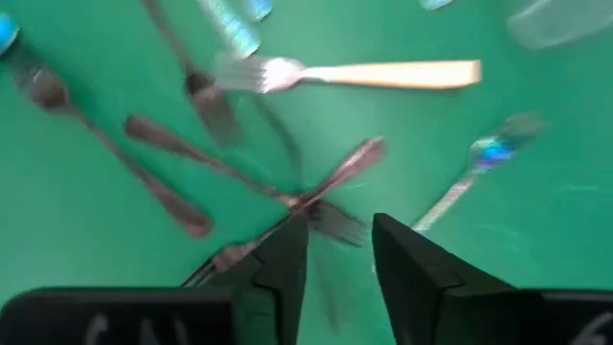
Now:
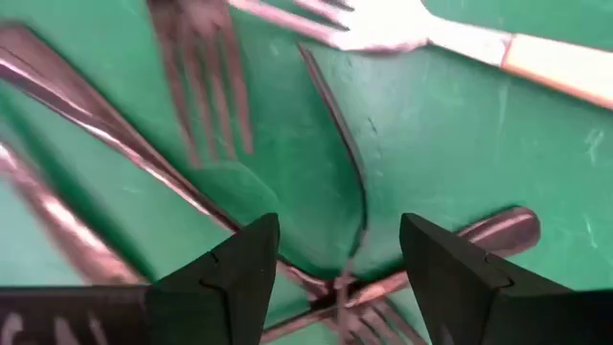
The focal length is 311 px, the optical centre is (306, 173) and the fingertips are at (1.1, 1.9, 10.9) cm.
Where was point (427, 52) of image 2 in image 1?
[303, 83]
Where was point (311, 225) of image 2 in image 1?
[278, 172]
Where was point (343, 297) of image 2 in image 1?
[302, 204]
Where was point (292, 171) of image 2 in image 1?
[262, 149]
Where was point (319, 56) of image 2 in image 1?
[261, 97]
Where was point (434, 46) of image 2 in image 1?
[305, 80]
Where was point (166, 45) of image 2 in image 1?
[197, 109]
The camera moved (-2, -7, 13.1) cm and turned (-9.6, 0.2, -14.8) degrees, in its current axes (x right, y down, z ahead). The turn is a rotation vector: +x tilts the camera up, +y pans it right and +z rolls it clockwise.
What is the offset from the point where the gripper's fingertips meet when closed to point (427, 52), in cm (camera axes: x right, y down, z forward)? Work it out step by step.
In image 1: (303, 83)
Lens distortion: small
With the camera's turn undone = (303, 83) rotated by (9.6, -0.2, 14.8) degrees = (333, 26)
Parallax in x = 333 - 427 = -94 px
Pixels from centre = 333 - 306 = 27 px
Depth = (focal length * move right - pixels from centre * move ahead) / parallax = (311 * (-2) - 27 * 13.1) / (-94) = (-622 - 353.7) / (-94) = -975.7 / (-94) = 10.4 cm
Right of the camera = (x - centre x) * depth / focal length = (427 - 306) * 10.4 / 311 = 4.0 cm
Down from the camera = (y - centre y) * depth / focal length = (52 - 173) * 10.4 / 311 = -4.0 cm
From the fingertips = (right, down, depth) - fingertips = (4.0, -4.0, 10.4) - (1.1, 1.9, 10.9) = (2.9, -5.9, -0.5) cm
Is that point where the fingertips would close? no
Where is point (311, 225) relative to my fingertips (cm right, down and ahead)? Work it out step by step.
In image 1: (278, 172)
Lens distortion: small
With the camera's turn undone = (278, 172) rotated by (9.6, -0.2, 14.8) degrees = (284, 112)
Parallax in y = 112 - 225 = -113 px
Pixels from centre = 112 - 173 = -61 px
Depth = (focal length * move down - pixels from centre * move ahead) / parallax = (311 * (-7) - (-61) * 13.1) / (-113) = (-2177 - (-799.1)) / (-113) = -1377.9 / (-113) = 12.2 cm
Right of the camera = (x - centre x) * depth / focal length = (311 - 306) * 12.2 / 311 = 0.2 cm
Down from the camera = (y - centre y) * depth / focal length = (225 - 173) * 12.2 / 311 = 2.0 cm
From the fingertips = (right, down, depth) - fingertips = (0.2, 2.0, 12.2) - (1.1, 1.9, 10.9) = (-0.9, 0.1, 1.3) cm
Is that point where the fingertips would close? maybe
